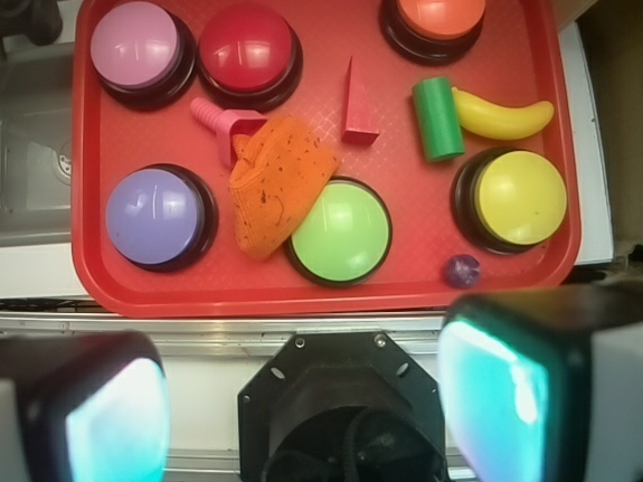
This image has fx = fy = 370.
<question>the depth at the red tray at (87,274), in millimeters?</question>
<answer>Its depth is about 289 millimeters.</answer>
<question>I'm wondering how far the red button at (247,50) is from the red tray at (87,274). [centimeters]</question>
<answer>roughly 21.5 centimeters</answer>
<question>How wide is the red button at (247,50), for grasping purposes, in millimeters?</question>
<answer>About 74 millimeters, judging by the image.</answer>
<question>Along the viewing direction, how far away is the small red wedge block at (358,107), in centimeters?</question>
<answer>27.3 centimeters or so.</answer>
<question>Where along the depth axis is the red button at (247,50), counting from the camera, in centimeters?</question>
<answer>Maybe 27.0 centimeters.</answer>
